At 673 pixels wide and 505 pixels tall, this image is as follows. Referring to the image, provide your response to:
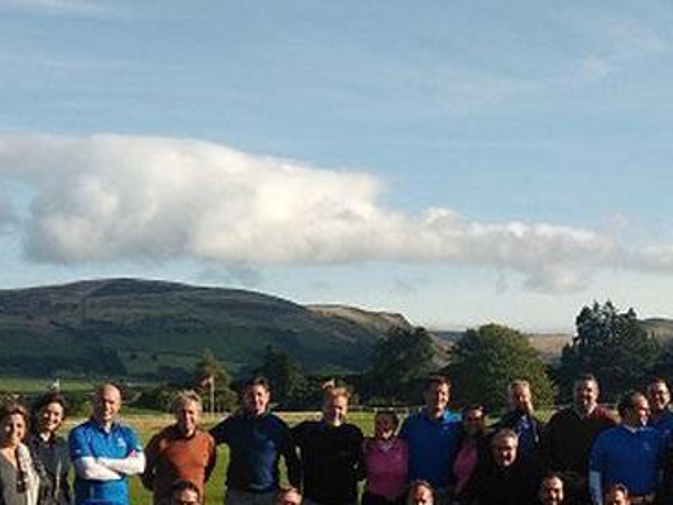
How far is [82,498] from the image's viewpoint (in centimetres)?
1228

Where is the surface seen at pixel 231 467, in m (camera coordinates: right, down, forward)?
(-0.96, 1.98, 12.77)

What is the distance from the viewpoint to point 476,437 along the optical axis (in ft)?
41.0

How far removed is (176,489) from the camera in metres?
11.5

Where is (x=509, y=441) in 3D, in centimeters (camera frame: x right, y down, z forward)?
(150, 164, 1185)

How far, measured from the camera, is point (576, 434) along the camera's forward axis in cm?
1267

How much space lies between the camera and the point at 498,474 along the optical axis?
12049mm

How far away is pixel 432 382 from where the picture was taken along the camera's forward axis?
40.8 feet

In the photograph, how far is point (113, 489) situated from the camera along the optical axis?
12.4 m

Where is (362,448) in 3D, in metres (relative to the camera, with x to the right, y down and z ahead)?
(0.24, 1.81, 12.69)

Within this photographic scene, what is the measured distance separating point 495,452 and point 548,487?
626 mm

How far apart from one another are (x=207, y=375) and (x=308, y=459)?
3714 mm

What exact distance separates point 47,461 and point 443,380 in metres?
3.61

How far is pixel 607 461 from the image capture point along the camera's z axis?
475 inches

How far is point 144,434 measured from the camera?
186 ft

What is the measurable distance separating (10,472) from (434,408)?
3.71 m
